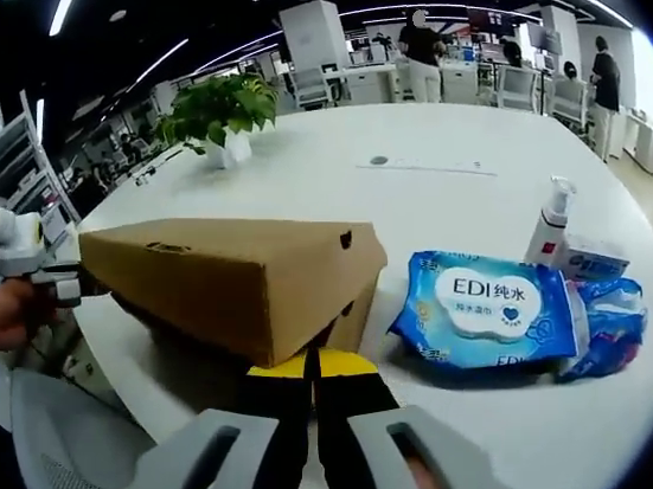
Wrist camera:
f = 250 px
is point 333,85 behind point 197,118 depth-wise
yes
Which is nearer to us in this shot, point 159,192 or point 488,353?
point 488,353
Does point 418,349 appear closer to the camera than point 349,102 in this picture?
yes
